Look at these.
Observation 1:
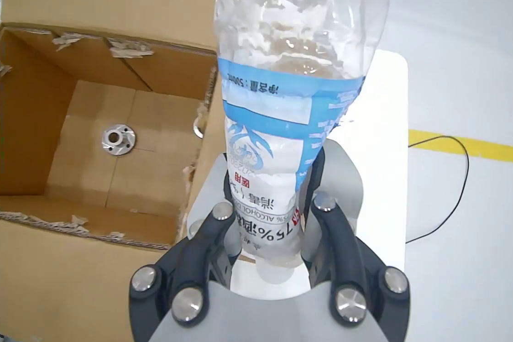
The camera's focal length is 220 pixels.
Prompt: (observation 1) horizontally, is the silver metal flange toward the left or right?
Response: left

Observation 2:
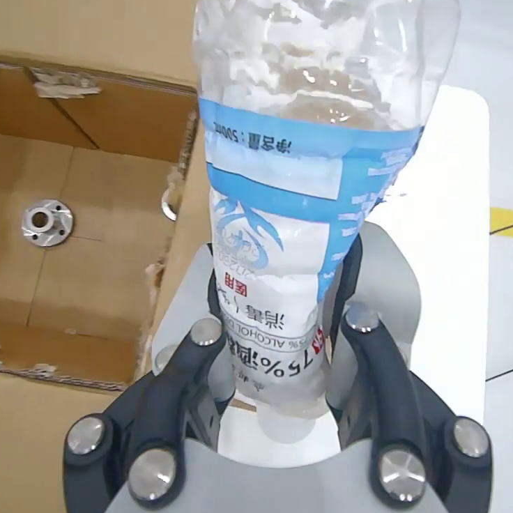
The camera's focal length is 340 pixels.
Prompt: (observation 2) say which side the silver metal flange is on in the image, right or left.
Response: left

